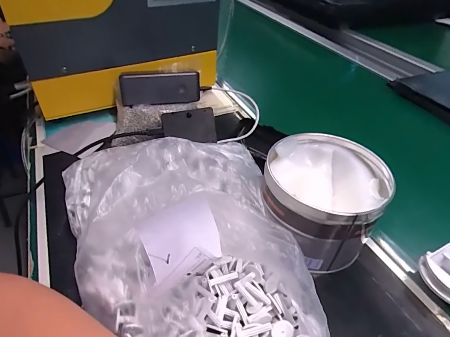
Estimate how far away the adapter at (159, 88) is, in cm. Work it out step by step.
Endpoints: (119, 90), (200, 87)
Actual size ≈ 13.2 cm
Size in pixels = √((200 - 119)² + (90 - 87)²) = 81 px
Focal length ≈ 310 px
Distance = focal length · actual size / size in pixels = 310 · 13.2 / 81 = 50.5 cm
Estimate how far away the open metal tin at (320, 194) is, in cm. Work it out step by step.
Endpoints: (326, 133), (326, 273)
Actual size ≈ 16.3 cm
Size in pixels = 273 - 133 = 140 px
Distance = focal length · actual size / size in pixels = 310 · 16.3 / 140 = 36.1 cm
